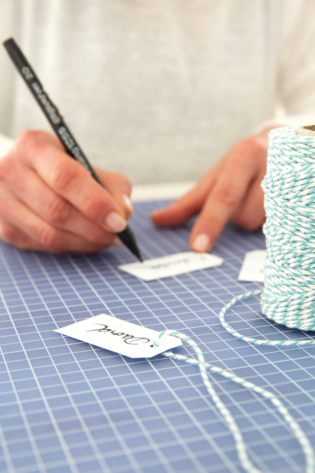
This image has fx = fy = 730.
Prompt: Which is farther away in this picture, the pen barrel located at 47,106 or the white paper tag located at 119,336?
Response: The pen barrel

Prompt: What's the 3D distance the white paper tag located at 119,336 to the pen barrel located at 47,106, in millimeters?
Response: Roughly 147 millimeters

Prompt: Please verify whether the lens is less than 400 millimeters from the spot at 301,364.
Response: Yes

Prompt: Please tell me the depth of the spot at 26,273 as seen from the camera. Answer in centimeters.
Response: Roughly 35.8 centimeters

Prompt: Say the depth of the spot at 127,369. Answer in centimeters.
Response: Roughly 27.9 centimeters

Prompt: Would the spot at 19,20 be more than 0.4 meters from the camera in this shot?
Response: Yes

